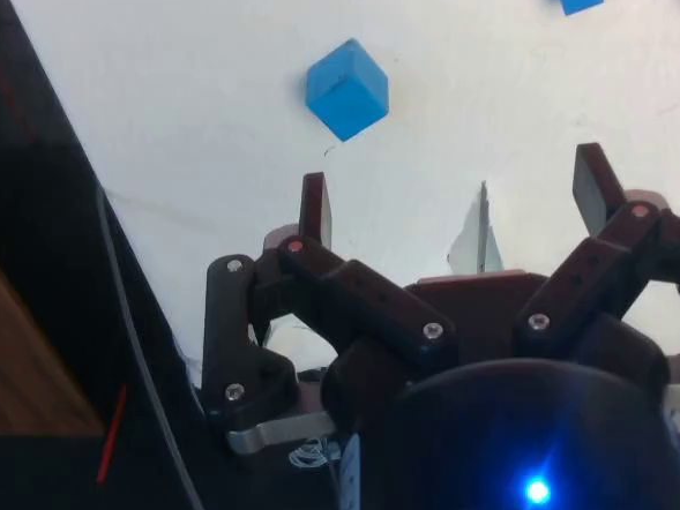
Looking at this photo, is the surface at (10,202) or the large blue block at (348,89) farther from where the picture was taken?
The surface at (10,202)

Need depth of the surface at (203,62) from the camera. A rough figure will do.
593 millimetres

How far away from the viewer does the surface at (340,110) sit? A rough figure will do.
566 millimetres

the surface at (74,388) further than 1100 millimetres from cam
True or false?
True

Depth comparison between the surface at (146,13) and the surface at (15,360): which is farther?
The surface at (15,360)

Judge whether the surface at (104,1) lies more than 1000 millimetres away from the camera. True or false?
False

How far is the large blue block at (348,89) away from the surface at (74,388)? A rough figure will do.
1335 millimetres

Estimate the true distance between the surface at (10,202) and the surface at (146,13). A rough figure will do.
1233 millimetres

